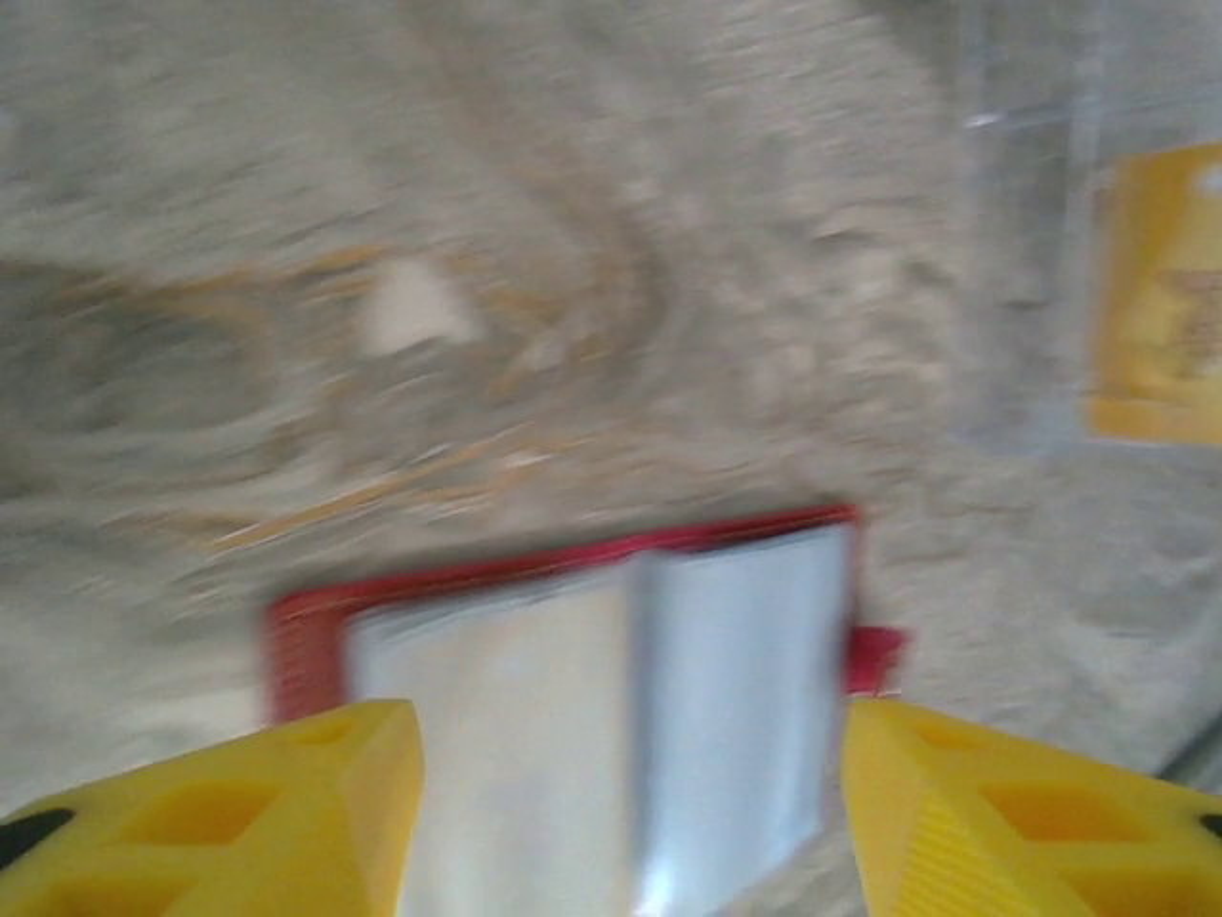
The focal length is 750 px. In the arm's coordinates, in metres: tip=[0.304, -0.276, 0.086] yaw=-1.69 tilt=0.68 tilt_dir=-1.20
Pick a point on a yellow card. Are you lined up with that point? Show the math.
Yellow card: at (1156, 363)
Going straight down, the gripper lands at: (434, 598)
Error right in the picture ~ 0.218 m
Error up in the picture ~ 0.042 m
Picture right, in the arm's axes = (cos(yaw), sin(yaw)) = (cos(-1.69), sin(-1.69)) = (-0.119, -0.993)
Picture up, in the arm's axes = (-sin(yaw), cos(yaw)) = (0.993, -0.119)
Move = error right * picture right + error up * picture up = 0.218 * (-0.119, -0.993) + 0.042 * (0.993, -0.119) = (0.016, -0.221) m
New position = tip + move = (0.304, -0.276) + (0.016, -0.221) = (0.320, -0.497) m
Length of the move = sqrt(0.016**2 + (-0.221)**2) = 0.222 m
Lined up (within 0.02 m)? 0.222 >= 0.02, so no
